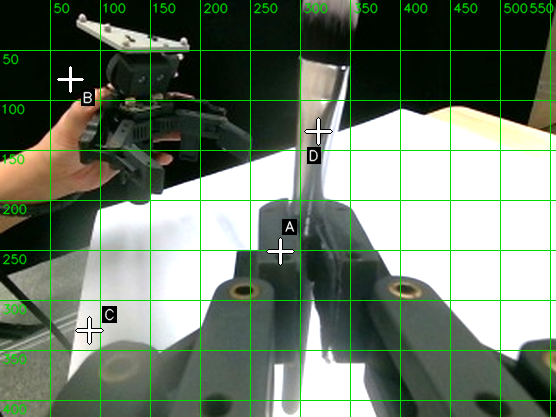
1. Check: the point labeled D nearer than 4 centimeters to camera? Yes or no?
No.
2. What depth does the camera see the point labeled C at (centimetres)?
Approx. 33.6 centimeters.
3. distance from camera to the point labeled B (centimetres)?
Approx. 81.1 centimeters.
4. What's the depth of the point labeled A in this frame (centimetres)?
Approx. 8.2 centimeters.
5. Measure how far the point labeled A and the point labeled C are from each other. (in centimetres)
Approx. 32.2 centimeters.
